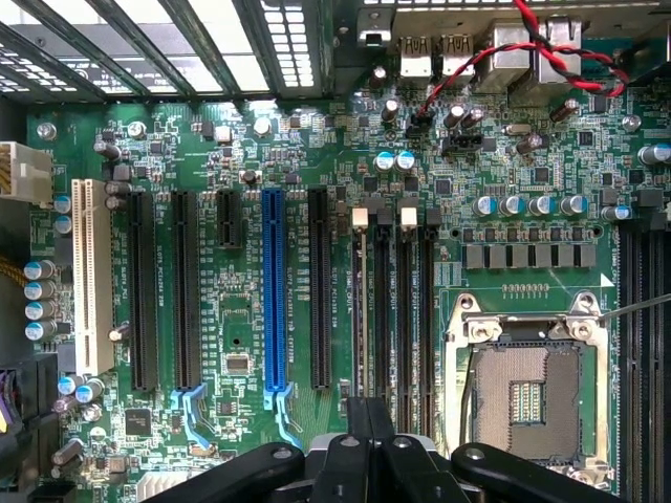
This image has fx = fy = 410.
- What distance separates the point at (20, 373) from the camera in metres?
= 0.17
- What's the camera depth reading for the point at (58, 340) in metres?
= 0.19
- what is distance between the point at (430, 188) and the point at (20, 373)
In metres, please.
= 0.20
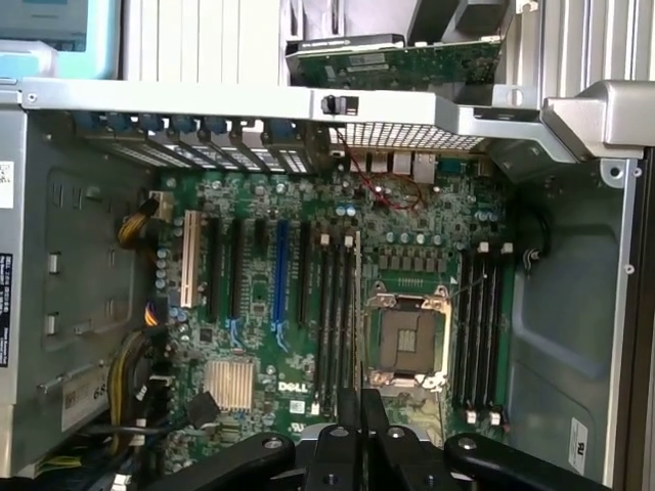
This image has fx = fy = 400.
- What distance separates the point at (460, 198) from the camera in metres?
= 0.36
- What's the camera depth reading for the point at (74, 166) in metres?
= 0.26
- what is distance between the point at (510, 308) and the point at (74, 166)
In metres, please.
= 0.36
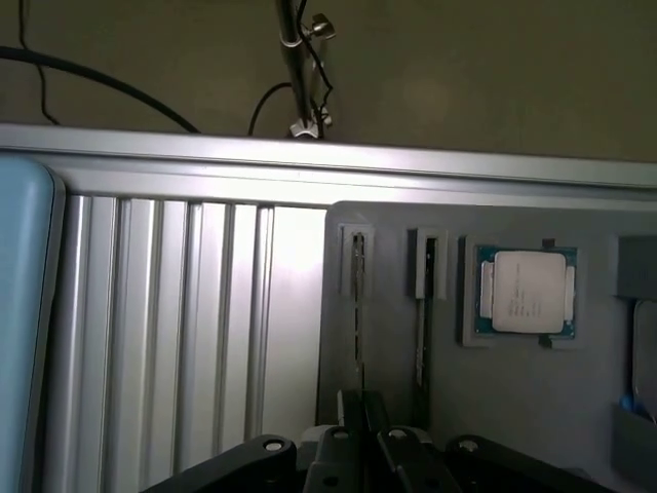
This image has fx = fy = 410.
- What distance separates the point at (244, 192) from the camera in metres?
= 0.23
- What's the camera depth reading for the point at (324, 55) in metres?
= 1.08
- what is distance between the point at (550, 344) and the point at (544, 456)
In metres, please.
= 0.06
